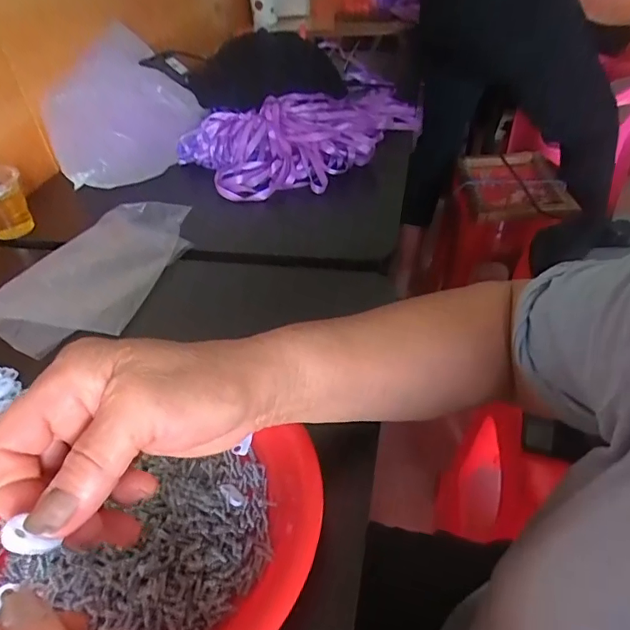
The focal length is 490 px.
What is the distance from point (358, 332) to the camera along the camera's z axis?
297 mm

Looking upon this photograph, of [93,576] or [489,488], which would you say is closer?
[93,576]

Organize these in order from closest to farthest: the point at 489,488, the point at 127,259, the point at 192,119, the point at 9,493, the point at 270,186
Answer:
the point at 9,493
the point at 127,259
the point at 270,186
the point at 192,119
the point at 489,488

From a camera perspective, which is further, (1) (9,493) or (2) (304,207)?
(2) (304,207)

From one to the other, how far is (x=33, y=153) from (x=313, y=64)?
42.4 centimetres

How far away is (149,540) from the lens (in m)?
0.272

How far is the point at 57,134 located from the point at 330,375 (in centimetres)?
55.4

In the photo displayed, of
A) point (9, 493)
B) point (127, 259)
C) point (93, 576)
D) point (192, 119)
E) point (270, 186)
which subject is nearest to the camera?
point (9, 493)

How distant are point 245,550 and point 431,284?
1408 mm

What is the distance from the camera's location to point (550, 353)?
291 millimetres

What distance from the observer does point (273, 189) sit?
0.613m

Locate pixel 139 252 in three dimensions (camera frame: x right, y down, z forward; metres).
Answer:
(-0.192, -0.069, 0.543)

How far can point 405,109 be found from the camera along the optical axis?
76.3 cm

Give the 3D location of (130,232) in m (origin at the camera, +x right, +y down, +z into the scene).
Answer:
(-0.210, -0.093, 0.563)

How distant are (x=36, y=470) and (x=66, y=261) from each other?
1.189 ft

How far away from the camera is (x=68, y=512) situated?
192 mm

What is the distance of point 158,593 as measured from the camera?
0.825 ft

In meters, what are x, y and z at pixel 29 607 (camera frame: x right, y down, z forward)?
(-0.103, 0.105, 0.174)

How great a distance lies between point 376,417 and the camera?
32.3 cm

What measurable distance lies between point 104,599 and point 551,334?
28.7cm

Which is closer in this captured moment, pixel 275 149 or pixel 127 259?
pixel 127 259

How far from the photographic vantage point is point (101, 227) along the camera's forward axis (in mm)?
564
